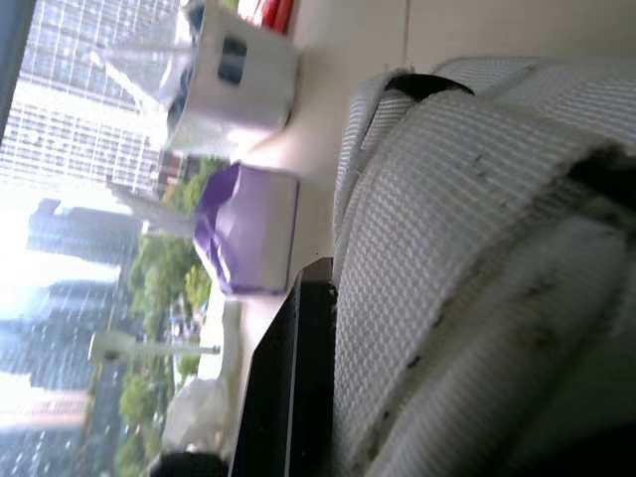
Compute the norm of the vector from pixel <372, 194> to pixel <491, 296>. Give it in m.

0.024 metres

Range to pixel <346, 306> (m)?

0.060 metres

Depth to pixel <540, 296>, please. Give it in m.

0.059 metres

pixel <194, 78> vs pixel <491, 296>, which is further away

pixel <194, 78>

